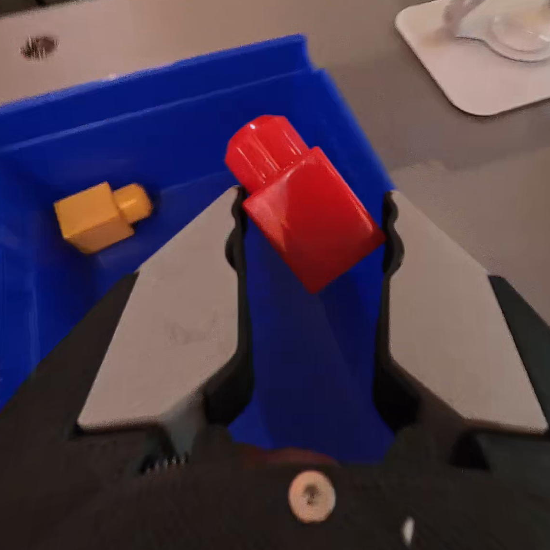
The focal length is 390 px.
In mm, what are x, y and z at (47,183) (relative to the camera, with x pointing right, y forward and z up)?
(-154, 282, 67)

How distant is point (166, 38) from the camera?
390 millimetres

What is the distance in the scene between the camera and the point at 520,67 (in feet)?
1.097

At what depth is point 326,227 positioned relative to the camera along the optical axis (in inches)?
4.83

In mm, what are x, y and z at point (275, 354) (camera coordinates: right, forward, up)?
(4, 268, -49)

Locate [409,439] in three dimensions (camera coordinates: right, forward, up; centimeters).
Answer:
(2.1, 6.1, -2.4)

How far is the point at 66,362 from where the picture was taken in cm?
7.8

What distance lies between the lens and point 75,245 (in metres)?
0.282

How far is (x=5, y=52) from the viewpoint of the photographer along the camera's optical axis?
39.7 centimetres

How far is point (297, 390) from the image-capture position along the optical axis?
259 millimetres

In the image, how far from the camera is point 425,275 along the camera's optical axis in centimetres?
8.9

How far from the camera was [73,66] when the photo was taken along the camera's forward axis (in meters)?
0.383
